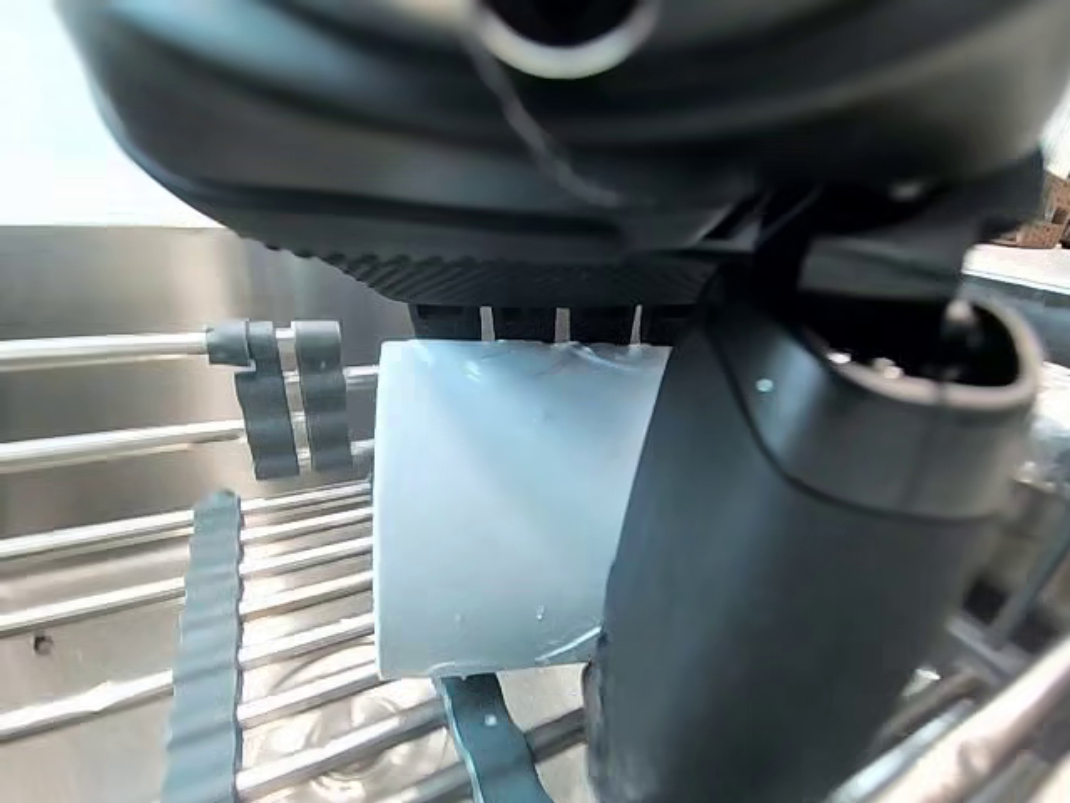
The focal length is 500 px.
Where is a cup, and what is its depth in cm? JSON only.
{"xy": [485, 502], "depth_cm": 8.5}
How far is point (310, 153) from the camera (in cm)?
4.6
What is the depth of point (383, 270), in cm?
7.5
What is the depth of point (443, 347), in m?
0.09
